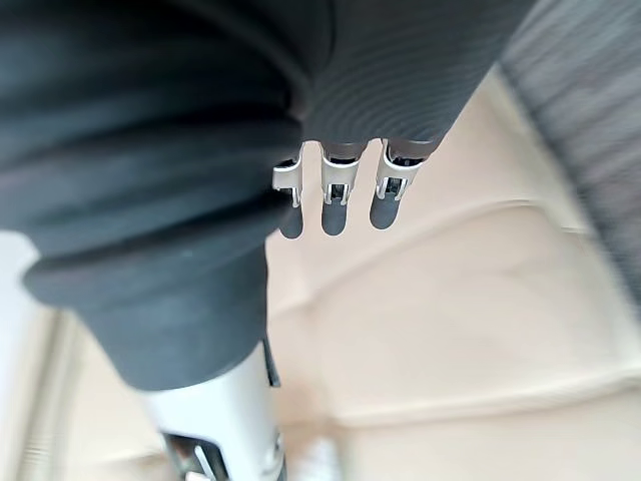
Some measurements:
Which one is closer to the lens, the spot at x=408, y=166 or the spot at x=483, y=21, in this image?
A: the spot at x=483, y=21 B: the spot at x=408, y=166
A
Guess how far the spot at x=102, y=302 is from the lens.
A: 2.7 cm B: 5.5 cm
B
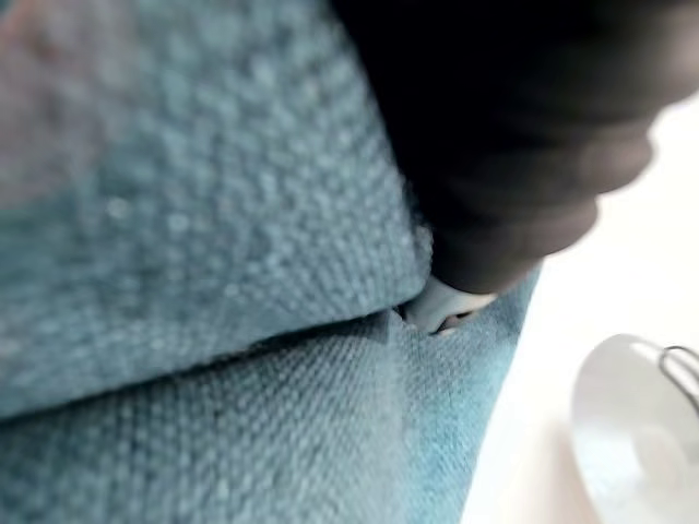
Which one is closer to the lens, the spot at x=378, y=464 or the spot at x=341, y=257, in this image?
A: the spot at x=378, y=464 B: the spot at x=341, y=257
B
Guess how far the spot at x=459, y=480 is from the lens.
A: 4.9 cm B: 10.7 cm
B
